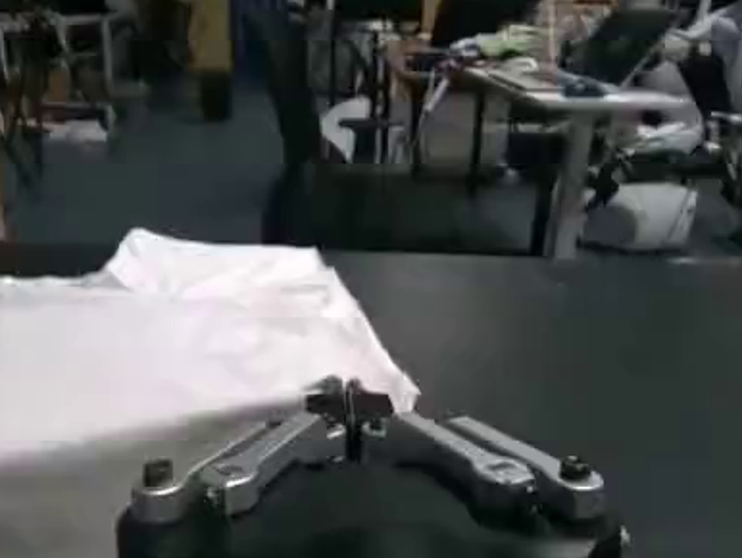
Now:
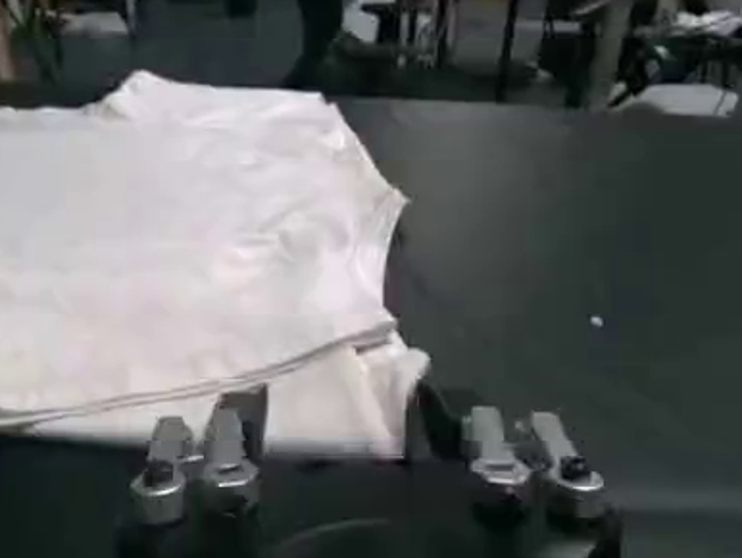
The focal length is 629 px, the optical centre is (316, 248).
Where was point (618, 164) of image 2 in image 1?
[614, 330]
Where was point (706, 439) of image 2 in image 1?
out of view
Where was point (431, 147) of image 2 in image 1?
[429, 315]
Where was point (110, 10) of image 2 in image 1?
[90, 118]
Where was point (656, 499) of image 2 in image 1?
out of view
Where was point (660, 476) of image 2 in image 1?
out of view
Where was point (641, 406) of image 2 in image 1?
out of view
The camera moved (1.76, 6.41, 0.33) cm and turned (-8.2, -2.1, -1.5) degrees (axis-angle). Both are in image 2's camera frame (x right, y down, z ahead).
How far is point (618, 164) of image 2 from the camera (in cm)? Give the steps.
In image 1: (614, 330)
Lens distortion: small
Without the rotation = (614, 330) rotated by (8.2, 2.1, 1.5) degrees = (639, 248)
Shift in y = 248 - 164 = 84 px
Pixels from centre = 248 - 248 = 0 px
Depth = (focal length × move down - pixels from centre × move ahead) / shift = (629 × 6.41 - 0 × 0.33) / 84 = (4031.89 - 0) / 84 = 4031.89 / 84 = 48.0 cm
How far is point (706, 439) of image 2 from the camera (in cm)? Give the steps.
In image 1: out of view, so can't triangulate
Depth by eye ≈ 23.7 cm
